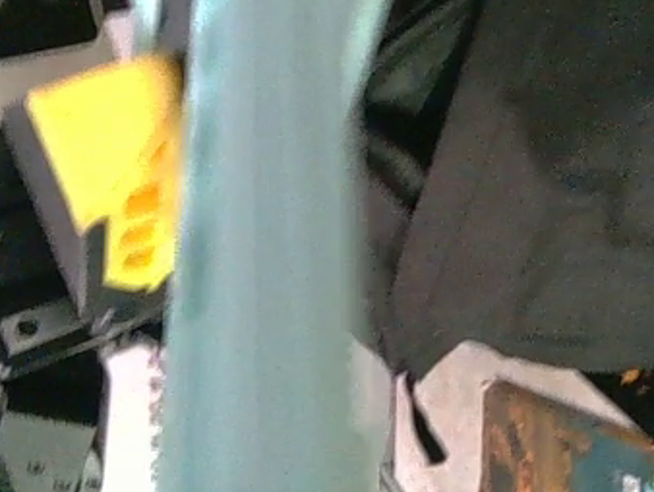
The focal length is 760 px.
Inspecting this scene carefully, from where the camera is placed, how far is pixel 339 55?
93 millimetres

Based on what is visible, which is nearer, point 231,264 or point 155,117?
point 231,264

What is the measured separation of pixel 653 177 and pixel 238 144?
0.194 metres

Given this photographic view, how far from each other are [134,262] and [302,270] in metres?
0.113

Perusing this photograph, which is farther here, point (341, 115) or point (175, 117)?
point (175, 117)

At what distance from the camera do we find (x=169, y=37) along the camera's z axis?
0.158m

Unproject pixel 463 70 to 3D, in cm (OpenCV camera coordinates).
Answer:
(4.2, -5.4, 23.2)

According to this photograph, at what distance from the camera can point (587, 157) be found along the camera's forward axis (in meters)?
0.240

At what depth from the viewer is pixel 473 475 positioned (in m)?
0.560

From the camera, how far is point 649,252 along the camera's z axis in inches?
9.95

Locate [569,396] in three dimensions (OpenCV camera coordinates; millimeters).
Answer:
(132, 81, 417)

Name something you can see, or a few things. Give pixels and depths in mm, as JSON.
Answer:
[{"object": "blurred calculator", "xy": [262, 217], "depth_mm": 81}]

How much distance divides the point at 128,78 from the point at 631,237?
17.3 cm

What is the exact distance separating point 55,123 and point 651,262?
194 millimetres

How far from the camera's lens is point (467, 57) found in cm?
23.0

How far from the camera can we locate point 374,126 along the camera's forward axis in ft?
0.835

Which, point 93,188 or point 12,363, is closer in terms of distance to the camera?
point 93,188

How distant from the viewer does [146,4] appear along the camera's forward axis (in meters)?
0.159
